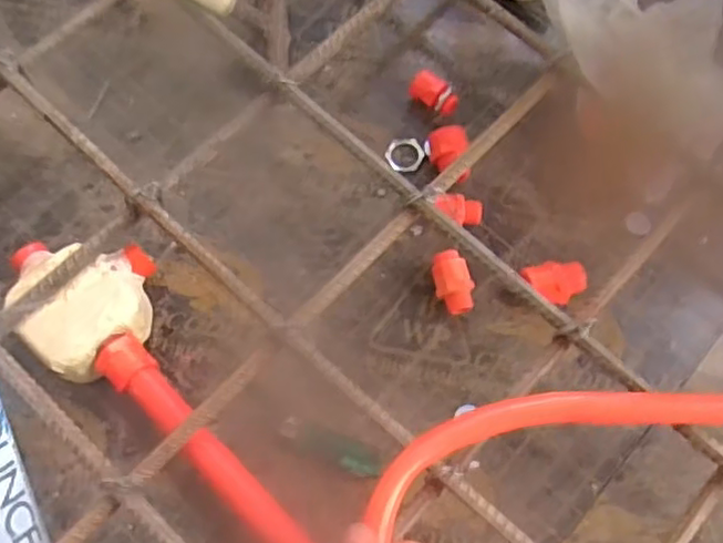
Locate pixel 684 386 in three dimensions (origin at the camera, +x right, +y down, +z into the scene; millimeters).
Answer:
(262, 93, 572)

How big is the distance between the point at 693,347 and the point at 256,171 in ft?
1.308

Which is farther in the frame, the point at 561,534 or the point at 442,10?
the point at 442,10

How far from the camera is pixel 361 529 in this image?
1.400ft

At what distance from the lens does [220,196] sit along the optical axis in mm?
635

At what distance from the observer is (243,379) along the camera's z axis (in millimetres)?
526

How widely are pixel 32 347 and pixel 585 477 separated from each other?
42.3 centimetres

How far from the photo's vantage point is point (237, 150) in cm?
64.1

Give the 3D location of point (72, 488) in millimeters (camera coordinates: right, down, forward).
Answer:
(-216, 162, 555)

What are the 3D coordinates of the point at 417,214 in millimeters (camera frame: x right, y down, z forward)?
(43, -43, 548)

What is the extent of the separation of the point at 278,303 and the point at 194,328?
0.070m

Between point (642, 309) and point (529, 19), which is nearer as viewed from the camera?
point (642, 309)

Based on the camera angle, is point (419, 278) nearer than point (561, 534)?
No

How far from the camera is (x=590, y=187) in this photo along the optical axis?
0.623 m

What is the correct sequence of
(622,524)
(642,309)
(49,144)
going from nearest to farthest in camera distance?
(622,524), (642,309), (49,144)

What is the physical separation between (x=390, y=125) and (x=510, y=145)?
0.359 feet

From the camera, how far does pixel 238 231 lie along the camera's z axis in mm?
623

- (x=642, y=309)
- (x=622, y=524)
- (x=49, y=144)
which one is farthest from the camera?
(x=49, y=144)

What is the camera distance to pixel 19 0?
27.47 inches

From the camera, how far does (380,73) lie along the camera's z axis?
0.666 m

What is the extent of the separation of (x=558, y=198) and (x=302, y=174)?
228 mm

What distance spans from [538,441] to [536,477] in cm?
2.7

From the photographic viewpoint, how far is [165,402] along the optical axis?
1.759ft
